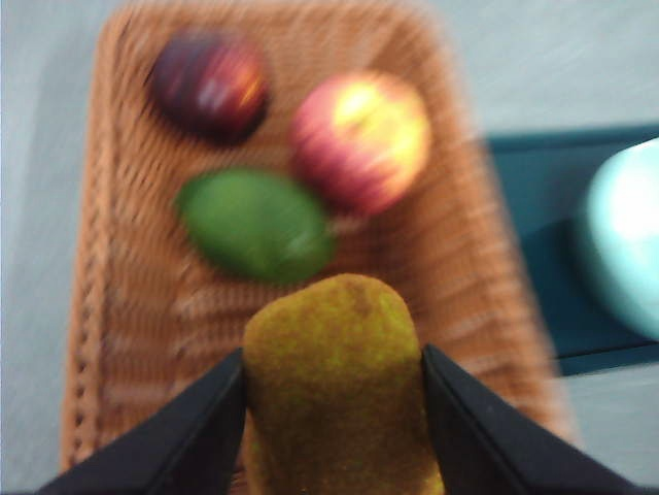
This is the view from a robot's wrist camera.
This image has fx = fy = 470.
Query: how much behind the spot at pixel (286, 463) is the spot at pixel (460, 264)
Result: About 0.132 m further away.
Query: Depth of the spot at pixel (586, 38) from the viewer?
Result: Somewhere near 0.366 m.
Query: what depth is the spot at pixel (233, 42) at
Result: Looks like 0.243 m.
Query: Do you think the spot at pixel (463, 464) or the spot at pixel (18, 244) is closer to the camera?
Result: I'd say the spot at pixel (463, 464).
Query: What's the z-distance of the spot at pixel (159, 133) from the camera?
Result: 0.257 m, roughly.
